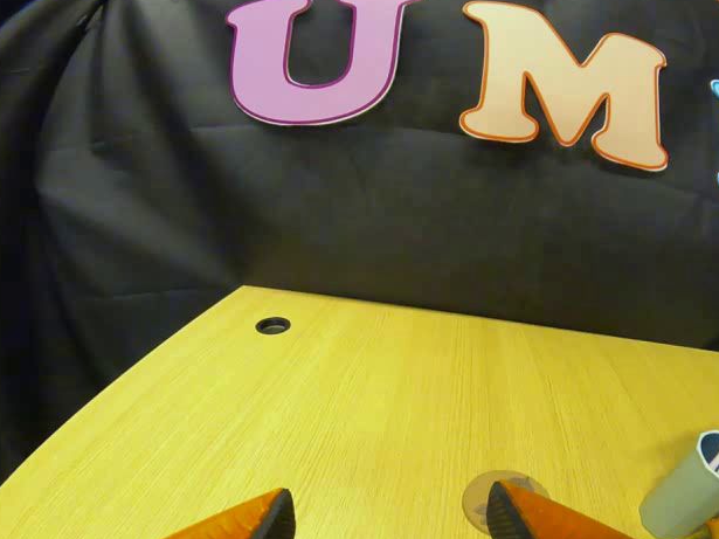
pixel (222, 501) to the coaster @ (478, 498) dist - 23 cm.
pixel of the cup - (681, 502)
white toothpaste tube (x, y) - White toothpaste tube not found.
